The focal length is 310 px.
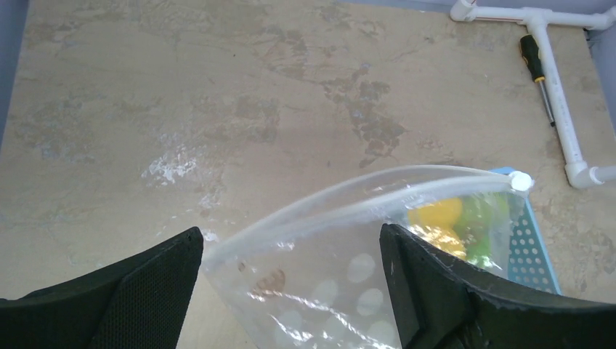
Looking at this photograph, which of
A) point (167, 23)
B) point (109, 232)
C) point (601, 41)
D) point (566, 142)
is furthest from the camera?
point (601, 41)

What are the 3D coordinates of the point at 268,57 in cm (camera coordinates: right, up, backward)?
(-7.9, 21.2, -55.0)

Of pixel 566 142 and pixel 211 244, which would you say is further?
pixel 566 142

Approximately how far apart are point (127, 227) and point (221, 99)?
0.242m

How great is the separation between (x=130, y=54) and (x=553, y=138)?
31.71 inches

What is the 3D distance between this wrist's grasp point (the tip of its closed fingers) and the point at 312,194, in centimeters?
35.6

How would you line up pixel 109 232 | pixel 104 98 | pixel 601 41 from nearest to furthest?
pixel 109 232, pixel 104 98, pixel 601 41

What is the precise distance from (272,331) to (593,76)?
2.794ft

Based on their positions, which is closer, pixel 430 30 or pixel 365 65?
pixel 365 65

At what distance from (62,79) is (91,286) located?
0.554 metres

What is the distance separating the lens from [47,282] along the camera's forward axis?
410 millimetres

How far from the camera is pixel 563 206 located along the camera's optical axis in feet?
1.933

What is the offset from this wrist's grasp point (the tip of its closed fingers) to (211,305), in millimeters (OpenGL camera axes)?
(-135, -158, -292)

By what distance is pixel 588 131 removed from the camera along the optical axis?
64.6 centimetres

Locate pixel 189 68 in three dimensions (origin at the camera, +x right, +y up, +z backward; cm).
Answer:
(-20.5, 18.1, -51.8)

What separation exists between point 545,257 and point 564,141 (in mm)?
285

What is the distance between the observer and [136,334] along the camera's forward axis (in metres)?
0.082

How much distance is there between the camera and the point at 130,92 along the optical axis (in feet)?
1.608

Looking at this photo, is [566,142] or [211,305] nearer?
[211,305]

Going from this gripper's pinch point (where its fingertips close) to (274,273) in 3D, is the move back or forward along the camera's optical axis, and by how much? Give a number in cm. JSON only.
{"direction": "forward", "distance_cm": 30.8}

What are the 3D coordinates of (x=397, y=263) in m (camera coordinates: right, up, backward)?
(0.032, -0.033, -0.119)

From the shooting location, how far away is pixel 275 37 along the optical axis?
56.2 cm

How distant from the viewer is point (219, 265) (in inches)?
18.03

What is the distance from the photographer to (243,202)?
0.482 meters

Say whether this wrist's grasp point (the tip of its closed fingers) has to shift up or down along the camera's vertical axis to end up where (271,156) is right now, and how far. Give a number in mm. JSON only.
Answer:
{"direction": "up", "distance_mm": 58}

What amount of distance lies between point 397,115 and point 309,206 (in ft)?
0.776

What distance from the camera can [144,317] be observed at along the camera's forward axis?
0.086m
